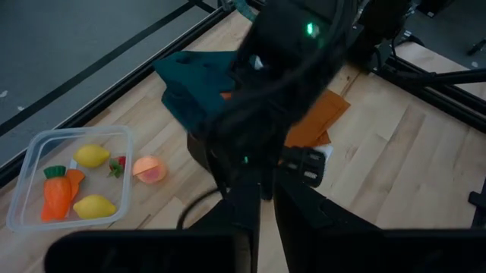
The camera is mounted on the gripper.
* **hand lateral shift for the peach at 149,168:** 17.9 cm to the left
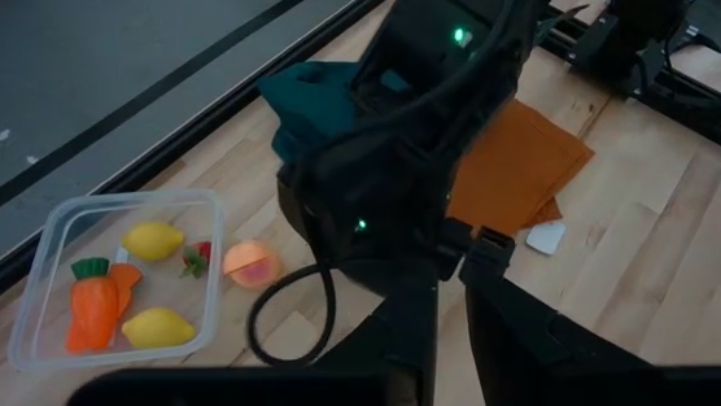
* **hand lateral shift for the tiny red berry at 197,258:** 25.0 cm to the left
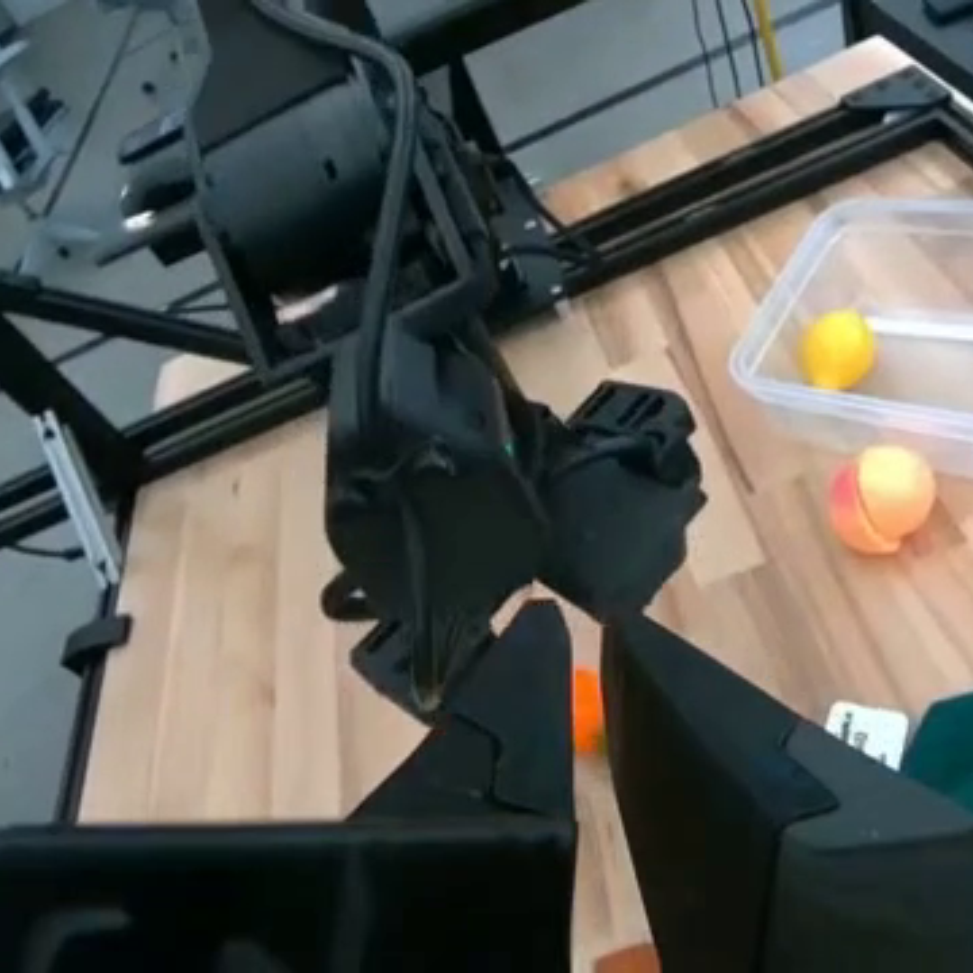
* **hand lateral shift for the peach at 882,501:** 19.3 cm to the right
